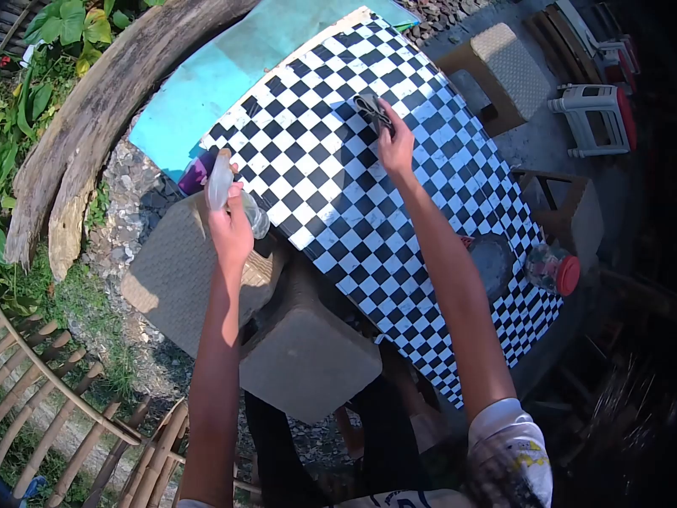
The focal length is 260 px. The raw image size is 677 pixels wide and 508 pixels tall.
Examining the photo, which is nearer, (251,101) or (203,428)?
(203,428)

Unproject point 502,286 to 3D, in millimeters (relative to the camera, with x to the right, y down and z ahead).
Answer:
(379, 76, 508)

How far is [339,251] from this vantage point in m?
0.590

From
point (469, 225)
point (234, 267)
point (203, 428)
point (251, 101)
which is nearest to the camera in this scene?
point (203, 428)

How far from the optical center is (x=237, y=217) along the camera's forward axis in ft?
1.163

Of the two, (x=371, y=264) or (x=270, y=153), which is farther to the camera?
(x=371, y=264)

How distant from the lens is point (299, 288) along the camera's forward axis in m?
0.618

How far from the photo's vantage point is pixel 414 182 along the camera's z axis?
0.421 meters

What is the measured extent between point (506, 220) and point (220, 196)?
0.733m

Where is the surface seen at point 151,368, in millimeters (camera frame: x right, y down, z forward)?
(-946, 610, 993)

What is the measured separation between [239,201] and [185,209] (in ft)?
0.576

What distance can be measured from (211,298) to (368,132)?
0.472 m

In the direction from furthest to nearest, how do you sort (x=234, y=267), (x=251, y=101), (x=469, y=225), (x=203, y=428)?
(x=469, y=225)
(x=251, y=101)
(x=234, y=267)
(x=203, y=428)

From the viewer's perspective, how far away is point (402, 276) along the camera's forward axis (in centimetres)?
62.7

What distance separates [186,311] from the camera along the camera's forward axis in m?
0.482

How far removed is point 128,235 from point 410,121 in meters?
1.089

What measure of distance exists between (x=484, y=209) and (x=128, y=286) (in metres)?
0.904

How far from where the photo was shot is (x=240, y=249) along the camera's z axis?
1.192 ft

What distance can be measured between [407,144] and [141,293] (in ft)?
2.067

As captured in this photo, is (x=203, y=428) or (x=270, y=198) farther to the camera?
(x=270, y=198)

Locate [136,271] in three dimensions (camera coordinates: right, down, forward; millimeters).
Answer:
(-427, 41, 431)

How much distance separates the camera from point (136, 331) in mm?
925

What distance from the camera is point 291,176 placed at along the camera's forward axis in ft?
1.755
